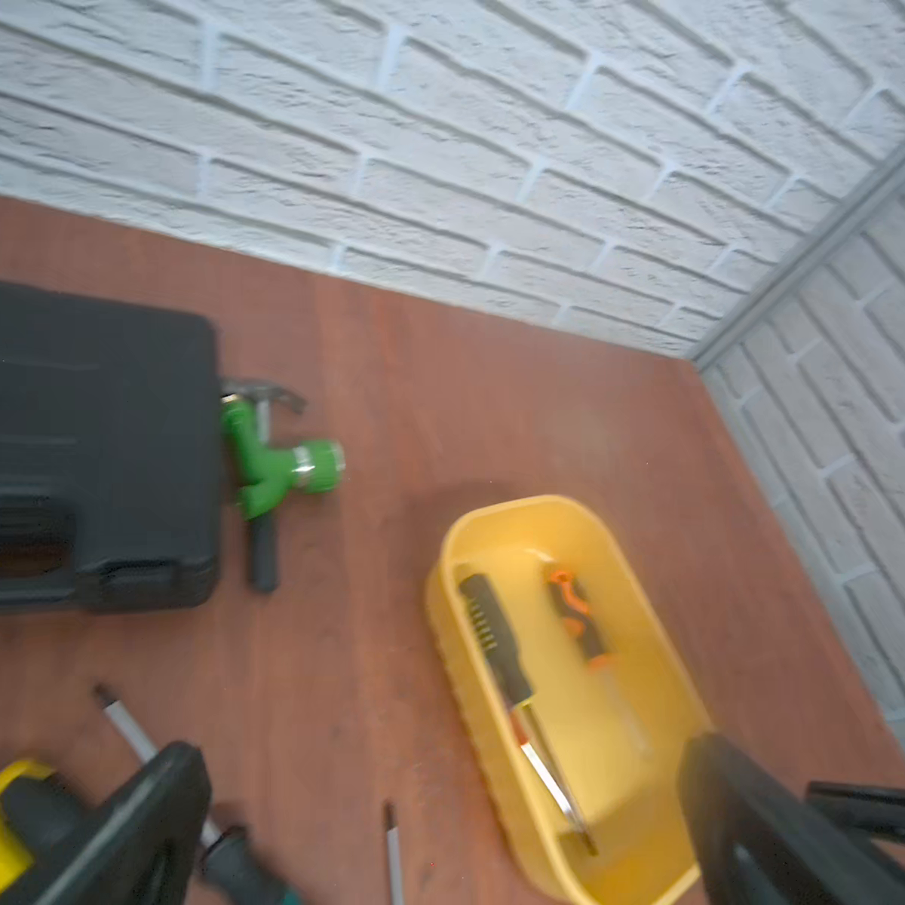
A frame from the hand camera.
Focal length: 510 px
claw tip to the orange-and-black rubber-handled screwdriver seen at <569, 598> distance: 355 millimeters
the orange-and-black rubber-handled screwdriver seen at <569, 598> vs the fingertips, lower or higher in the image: higher
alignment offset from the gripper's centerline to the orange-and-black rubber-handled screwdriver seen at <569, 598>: right 101 millimeters, down 203 millimeters
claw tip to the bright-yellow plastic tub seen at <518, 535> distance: 348 millimeters
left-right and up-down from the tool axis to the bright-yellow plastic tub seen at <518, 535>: right 59 millimeters, down 163 millimeters
